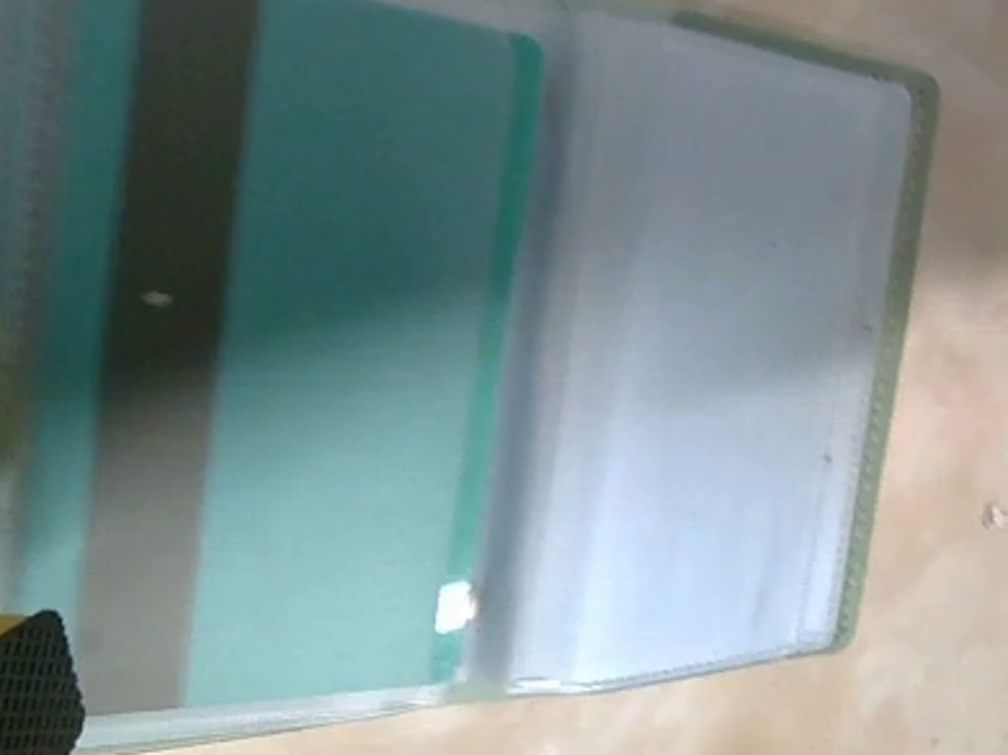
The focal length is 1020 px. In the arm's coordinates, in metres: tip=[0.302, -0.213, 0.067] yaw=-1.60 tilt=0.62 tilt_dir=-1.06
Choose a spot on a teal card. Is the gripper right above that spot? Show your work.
Teal card: at (349, 351)
Spot straight below the gripper: (379, 517)
Offset right in the picture ≈ -0.004 m
Offset up in the picture ≈ 0.024 m
Picture right, in the arm's axes = (cos(yaw), sin(yaw)) = (cos(-1.60), sin(-1.60)) = (-0.029, -1.000)
Picture up, in the arm's axes = (-sin(yaw), cos(yaw)) = (1.000, -0.029)
Move = offset right × picture right + offset up × picture up = -0.004 × (-0.029, -1.000) + 0.024 × (1.000, -0.029) = (0.024, 0.003) m
Target = tip + move = (0.302, -0.213) + (0.024, 0.003) = (0.326, -0.210) m
Distance to move = √(0.024² + 0.003²) = 0.024 m
Lined up (within 0.02 m)? 0.024 ≥ 0.02, so no
